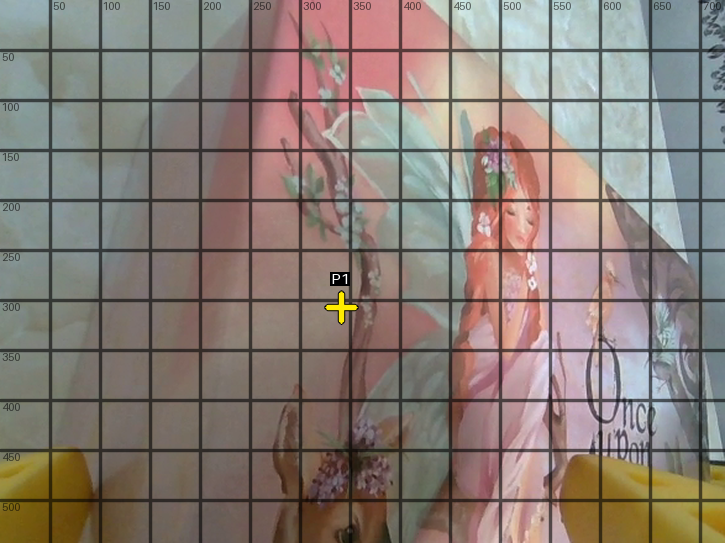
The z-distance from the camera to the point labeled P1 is 3 inches.
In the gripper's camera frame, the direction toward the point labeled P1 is up.
